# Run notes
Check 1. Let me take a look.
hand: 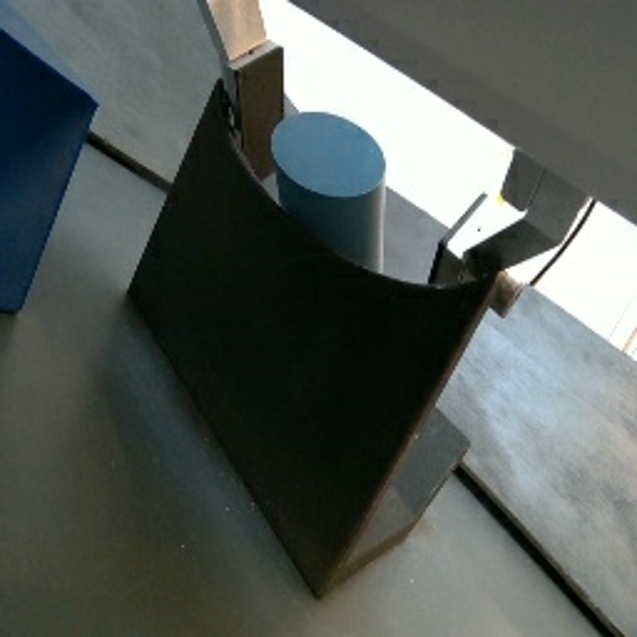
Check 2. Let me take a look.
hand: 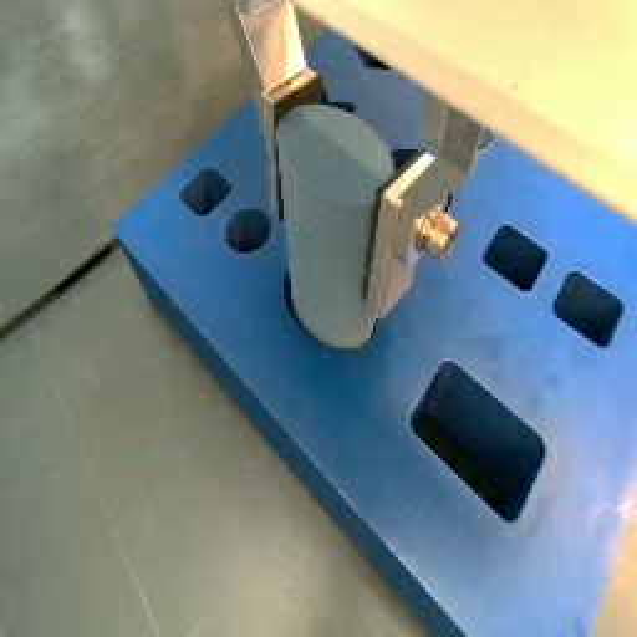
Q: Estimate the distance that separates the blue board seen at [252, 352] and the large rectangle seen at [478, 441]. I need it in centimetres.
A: 9.8cm.
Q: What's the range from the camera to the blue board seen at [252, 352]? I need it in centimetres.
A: 15.6cm.
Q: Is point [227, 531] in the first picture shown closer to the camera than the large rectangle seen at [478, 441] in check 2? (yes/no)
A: Yes.
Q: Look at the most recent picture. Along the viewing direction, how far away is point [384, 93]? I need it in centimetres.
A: 22.2cm.
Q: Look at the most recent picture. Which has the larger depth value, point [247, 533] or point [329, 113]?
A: Point [247, 533].
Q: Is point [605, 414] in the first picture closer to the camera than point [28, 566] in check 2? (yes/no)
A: No.
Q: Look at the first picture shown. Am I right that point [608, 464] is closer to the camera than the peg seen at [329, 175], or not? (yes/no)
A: No.
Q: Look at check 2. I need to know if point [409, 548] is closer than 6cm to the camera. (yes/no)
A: No.
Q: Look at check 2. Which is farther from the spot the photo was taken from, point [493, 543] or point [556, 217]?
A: Point [556, 217].
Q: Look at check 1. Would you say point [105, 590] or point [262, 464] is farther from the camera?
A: Point [262, 464].
